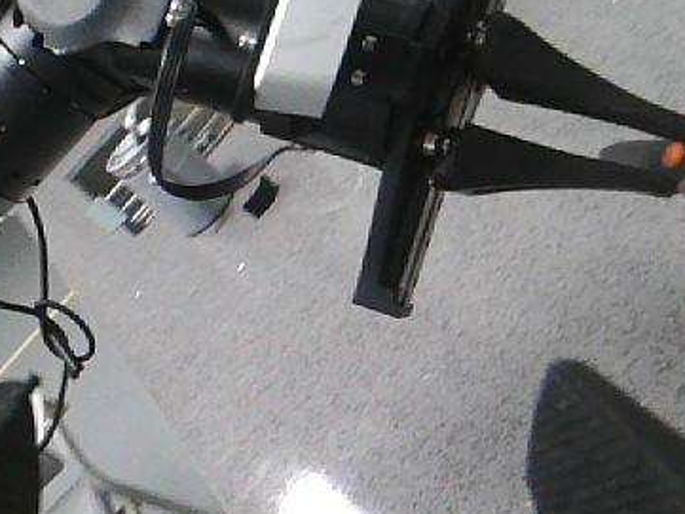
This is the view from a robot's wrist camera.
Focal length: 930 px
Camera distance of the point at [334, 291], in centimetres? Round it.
Looks like 81 centimetres.
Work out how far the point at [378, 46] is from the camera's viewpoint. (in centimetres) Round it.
The camera is 31 centimetres from the point at [378, 46].
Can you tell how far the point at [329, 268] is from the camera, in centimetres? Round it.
The camera is 84 centimetres from the point at [329, 268].
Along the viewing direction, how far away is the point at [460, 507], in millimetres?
Around 559 millimetres.
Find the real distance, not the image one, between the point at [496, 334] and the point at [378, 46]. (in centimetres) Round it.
About 35 centimetres, straight-line.
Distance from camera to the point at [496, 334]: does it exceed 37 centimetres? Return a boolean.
True
